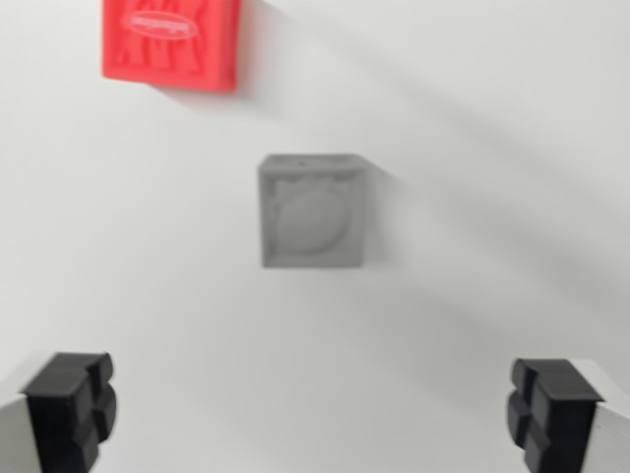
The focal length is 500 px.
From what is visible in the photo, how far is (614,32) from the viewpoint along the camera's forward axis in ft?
0.907

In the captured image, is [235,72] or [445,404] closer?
[235,72]

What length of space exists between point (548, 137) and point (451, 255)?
8.9cm

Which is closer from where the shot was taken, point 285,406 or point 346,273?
point 346,273

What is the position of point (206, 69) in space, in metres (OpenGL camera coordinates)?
(-0.054, 0.078, -0.233)

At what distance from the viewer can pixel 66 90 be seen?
0.931 ft

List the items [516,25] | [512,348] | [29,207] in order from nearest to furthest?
[516,25] < [29,207] < [512,348]

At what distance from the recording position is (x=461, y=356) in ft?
1.091

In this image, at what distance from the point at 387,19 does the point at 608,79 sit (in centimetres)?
13.0

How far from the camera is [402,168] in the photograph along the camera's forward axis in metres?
0.297

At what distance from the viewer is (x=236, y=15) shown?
0.266 meters

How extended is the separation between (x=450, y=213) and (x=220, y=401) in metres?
0.198

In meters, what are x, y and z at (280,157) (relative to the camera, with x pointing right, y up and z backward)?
(-0.025, 0.048, -0.294)

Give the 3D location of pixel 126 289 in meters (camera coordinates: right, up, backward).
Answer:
(-0.125, -0.032, -0.318)

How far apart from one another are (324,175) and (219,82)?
6.7cm

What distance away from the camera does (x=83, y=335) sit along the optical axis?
0.327 meters

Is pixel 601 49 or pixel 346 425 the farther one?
pixel 346 425

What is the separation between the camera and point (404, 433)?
13.75 inches

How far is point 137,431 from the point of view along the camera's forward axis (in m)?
0.347

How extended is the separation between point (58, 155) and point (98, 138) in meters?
0.026

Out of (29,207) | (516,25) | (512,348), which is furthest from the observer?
(512,348)

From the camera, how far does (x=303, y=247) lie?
256 millimetres

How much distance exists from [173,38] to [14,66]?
11.6 cm
